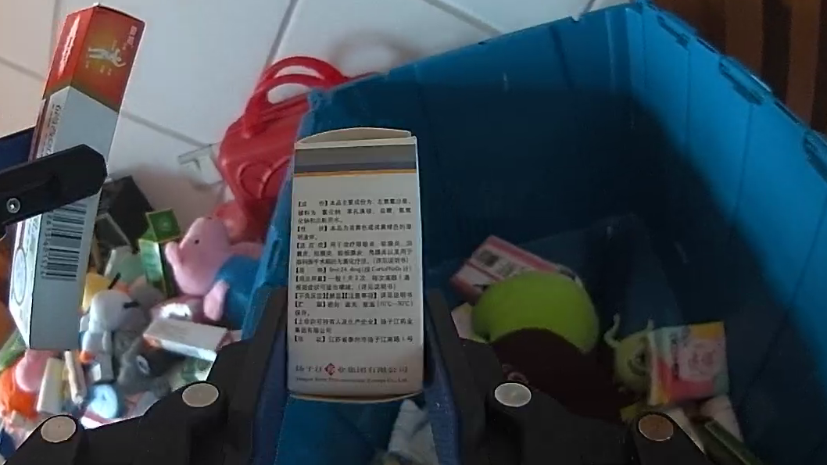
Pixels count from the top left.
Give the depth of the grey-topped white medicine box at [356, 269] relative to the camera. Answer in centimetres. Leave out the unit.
10.7
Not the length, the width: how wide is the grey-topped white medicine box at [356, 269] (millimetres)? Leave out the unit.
30
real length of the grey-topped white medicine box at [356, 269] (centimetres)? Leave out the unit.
6.3
